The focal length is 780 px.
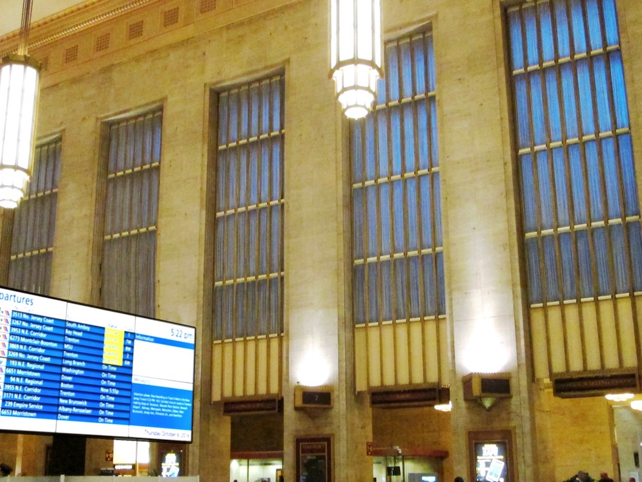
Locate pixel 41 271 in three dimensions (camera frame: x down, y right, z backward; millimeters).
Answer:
(1042, -9642, -26802)

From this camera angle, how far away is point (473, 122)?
20137mm

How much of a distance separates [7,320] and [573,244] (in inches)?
551

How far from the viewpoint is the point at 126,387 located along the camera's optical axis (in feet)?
29.9

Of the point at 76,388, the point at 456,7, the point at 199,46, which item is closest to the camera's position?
the point at 76,388

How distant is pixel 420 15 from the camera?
21573 millimetres

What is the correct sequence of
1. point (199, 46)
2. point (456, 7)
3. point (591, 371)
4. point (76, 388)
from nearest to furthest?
point (76, 388), point (591, 371), point (456, 7), point (199, 46)

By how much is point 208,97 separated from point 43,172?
7.39 meters

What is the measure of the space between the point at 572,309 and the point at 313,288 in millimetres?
6870

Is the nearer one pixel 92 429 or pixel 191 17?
pixel 92 429

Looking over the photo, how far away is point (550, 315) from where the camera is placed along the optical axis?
18478mm

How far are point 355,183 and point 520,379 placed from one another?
23.6ft

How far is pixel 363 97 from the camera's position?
1177 centimetres

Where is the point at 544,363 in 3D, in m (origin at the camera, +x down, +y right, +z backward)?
(2.91, 5.29, -18.34)

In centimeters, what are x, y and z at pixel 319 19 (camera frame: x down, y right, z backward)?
(-647, -5, -2316)

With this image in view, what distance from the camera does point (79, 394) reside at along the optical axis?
860 centimetres

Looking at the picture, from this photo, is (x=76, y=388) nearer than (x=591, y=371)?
Yes

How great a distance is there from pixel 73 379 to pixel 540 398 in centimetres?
1303

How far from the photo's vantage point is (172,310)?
2330 cm

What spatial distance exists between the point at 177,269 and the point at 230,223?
212 cm

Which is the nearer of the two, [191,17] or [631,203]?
[631,203]

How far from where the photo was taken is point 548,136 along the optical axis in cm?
1950

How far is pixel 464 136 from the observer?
20.2m
